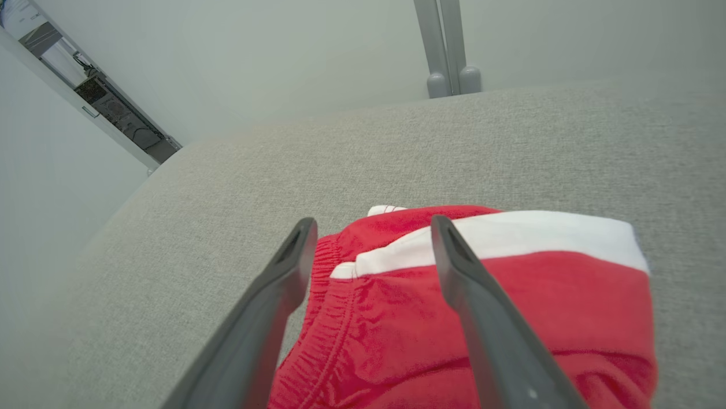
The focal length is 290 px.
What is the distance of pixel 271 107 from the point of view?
0.795 metres

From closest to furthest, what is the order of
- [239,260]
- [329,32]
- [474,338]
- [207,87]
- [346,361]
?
[474,338] < [346,361] < [239,260] < [329,32] < [207,87]

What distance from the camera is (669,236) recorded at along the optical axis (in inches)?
5.54

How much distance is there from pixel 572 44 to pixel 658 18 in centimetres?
11.6

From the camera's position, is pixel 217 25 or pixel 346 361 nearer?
pixel 346 361

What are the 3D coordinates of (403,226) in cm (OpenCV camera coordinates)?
(2.3, 1.3, 16.6)

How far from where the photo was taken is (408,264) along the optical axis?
133mm

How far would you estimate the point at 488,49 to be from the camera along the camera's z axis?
0.519 m

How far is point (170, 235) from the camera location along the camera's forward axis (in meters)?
0.315

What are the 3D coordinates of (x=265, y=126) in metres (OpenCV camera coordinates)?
(-0.147, -0.117, 0.429)

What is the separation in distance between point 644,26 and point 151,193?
79.6cm

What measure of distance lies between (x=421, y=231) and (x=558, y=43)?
532mm

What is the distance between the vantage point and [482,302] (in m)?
0.072

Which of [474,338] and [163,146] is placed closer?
[474,338]

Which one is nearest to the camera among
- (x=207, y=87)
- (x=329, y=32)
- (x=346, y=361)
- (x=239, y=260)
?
(x=346, y=361)

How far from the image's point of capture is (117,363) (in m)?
0.231

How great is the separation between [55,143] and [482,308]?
97.7 cm

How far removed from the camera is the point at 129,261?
1.045 ft

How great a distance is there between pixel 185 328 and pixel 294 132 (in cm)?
25.0

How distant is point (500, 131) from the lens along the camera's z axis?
0.775 ft

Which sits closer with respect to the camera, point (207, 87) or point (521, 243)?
point (521, 243)

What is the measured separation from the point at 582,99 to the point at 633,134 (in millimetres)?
59

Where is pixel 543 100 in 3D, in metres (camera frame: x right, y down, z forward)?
(0.160, -0.092, 0.250)
